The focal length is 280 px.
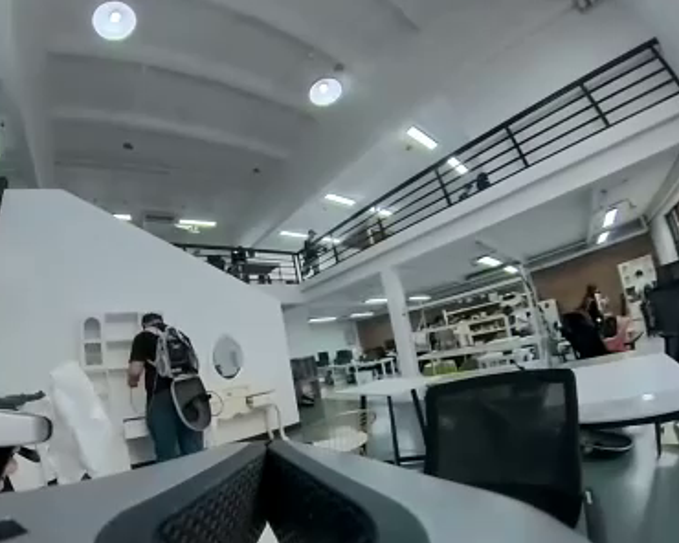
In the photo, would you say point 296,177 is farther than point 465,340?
Yes

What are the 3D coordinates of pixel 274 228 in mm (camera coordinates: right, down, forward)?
(-1979, -1372, 8442)

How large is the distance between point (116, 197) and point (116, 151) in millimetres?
1713

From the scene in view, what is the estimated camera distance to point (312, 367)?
22.619 feet

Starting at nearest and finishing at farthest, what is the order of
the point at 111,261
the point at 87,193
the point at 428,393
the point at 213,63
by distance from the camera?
the point at 428,393
the point at 111,261
the point at 213,63
the point at 87,193

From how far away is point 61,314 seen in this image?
205.5 centimetres

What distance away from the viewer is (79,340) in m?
2.102

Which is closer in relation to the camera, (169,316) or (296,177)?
(169,316)

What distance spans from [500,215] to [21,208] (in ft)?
20.955

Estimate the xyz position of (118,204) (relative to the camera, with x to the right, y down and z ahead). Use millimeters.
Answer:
(-6224, -2165, 6337)

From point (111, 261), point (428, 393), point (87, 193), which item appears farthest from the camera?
point (87, 193)

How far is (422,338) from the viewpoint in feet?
16.241

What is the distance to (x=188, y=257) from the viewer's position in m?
3.494

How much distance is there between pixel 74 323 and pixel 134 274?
97.6 centimetres

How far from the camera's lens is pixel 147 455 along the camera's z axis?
6.962ft

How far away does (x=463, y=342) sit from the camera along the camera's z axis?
198.55 inches

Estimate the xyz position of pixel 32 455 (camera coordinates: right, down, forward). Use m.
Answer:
(-2.069, 1.270, 0.896)

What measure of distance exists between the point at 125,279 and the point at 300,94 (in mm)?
5056

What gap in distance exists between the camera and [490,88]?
4.139 m

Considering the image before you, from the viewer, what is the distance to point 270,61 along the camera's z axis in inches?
181.08

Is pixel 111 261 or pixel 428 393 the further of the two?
pixel 111 261

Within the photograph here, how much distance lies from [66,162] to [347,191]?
744.1cm

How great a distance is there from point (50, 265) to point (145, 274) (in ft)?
3.984
